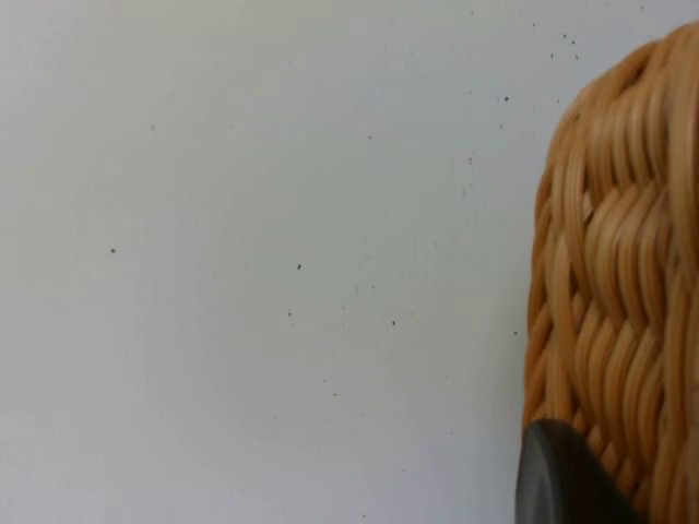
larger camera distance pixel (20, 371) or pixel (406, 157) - pixel (406, 157)
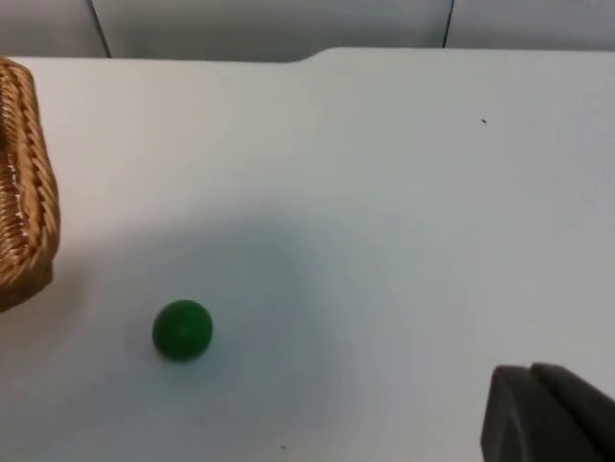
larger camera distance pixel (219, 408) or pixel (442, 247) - pixel (442, 247)
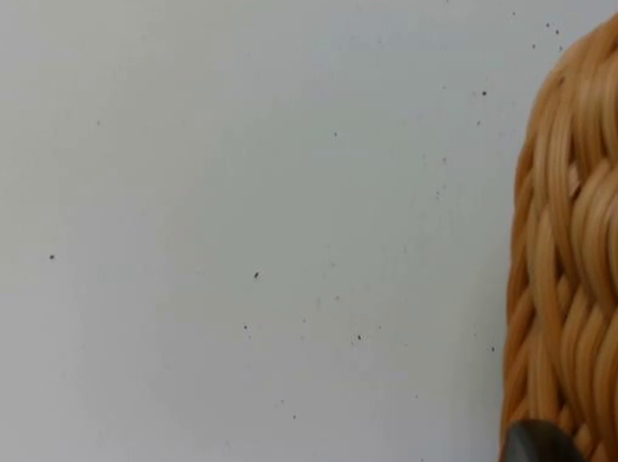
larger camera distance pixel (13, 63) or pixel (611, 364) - pixel (13, 63)
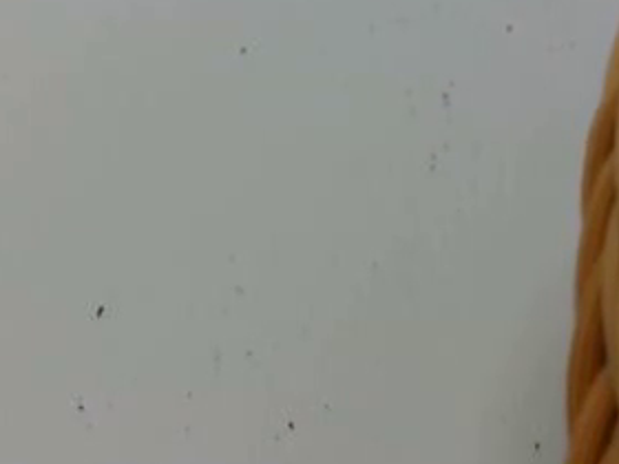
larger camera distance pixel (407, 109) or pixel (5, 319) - pixel (407, 109)
